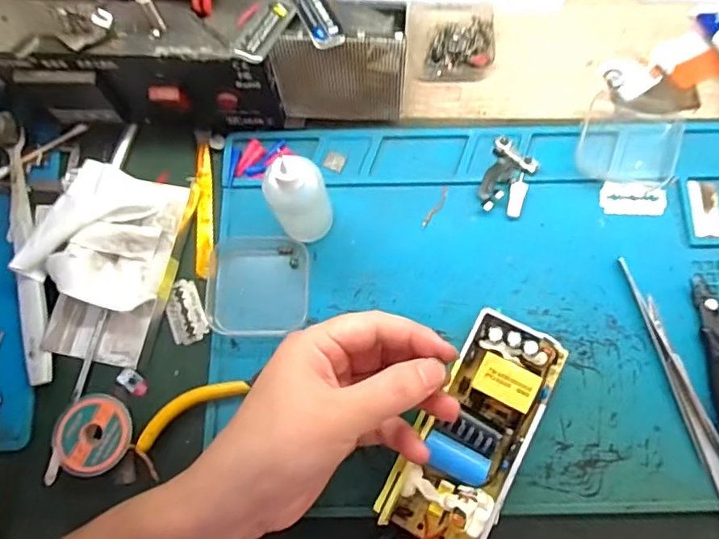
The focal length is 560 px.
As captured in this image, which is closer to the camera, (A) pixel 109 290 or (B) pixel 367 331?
(B) pixel 367 331

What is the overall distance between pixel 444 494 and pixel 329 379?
0.310ft

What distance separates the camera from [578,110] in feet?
1.29

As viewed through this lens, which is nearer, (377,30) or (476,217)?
(377,30)

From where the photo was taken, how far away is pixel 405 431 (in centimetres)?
28.4

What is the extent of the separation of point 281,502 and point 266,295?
14.0 cm

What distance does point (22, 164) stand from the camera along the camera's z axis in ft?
1.28

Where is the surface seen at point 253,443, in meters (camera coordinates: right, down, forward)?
(-0.047, 0.078, 0.253)

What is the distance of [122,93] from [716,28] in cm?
41.8

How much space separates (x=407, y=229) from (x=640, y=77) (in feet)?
0.68

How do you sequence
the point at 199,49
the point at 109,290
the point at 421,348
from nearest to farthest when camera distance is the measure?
1. the point at 421,348
2. the point at 199,49
3. the point at 109,290

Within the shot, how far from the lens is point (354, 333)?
28.9cm

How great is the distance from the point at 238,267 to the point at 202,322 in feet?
0.14

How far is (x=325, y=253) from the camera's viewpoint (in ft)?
1.21

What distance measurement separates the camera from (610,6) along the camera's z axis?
41.6 cm

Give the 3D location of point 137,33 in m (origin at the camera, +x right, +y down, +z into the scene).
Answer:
(-0.124, -0.132, 0.320)

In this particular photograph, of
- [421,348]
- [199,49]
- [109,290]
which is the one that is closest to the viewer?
[421,348]

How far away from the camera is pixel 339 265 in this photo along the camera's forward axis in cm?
36.9

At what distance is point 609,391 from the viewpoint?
1.104 ft

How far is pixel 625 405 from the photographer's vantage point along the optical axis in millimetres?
334

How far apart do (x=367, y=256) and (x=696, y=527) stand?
25.2cm

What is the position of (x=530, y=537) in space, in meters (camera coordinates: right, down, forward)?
(0.099, 0.155, 0.317)
